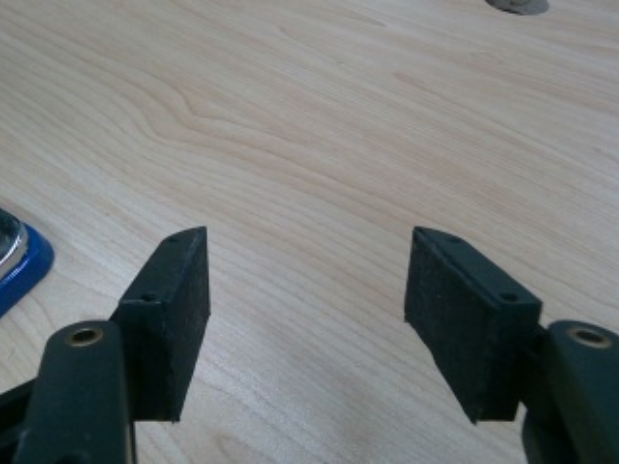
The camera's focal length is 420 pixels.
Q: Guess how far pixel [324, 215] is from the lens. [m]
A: Around 0.190 m.
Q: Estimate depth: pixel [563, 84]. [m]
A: Around 0.272 m.
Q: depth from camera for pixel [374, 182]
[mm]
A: Around 206 mm.
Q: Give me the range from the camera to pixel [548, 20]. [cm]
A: Around 32.5 cm.
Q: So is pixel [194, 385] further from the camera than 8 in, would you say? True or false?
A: False.
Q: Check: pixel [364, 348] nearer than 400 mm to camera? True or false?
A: True.
